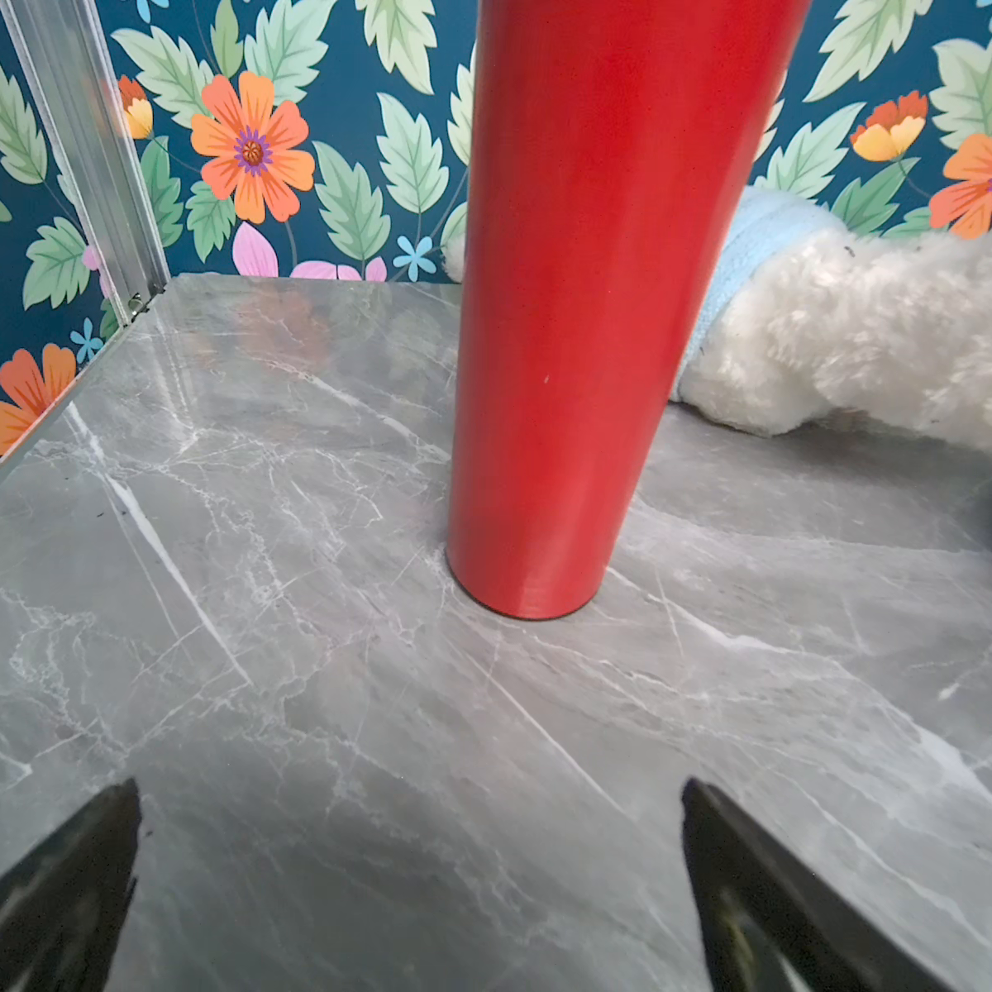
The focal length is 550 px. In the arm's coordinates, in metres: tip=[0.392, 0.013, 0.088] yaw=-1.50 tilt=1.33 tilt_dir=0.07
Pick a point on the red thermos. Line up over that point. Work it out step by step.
Red thermos: pixel (587, 302)
Where the gripper would land: (420, 940)
Error right in the image ≈ 0.039 m
Error up in the image ≈ 0.084 m
Image right, in the arm's axes = (cos(yaw), sin(yaw)) = (cos(-1.50), sin(-1.50)) = (0.071, -0.997)
Image up, in the arm's axes = (-sin(yaw), cos(yaw)) = (0.997, 0.071)
Move = error right × image right + error up × image up = 0.039 × (0.071, -0.997) + 0.084 × (0.997, 0.071) = (0.087, -0.033) m
New position = tip + move = (0.392, 0.013) + (0.087, -0.033) = (0.479, -0.020) m
Distance to move = √(0.087² + (-0.033)²) = 0.093 m
Lined up before the move (within 0.02 m)? 0.093 ≥ 0.02, so no
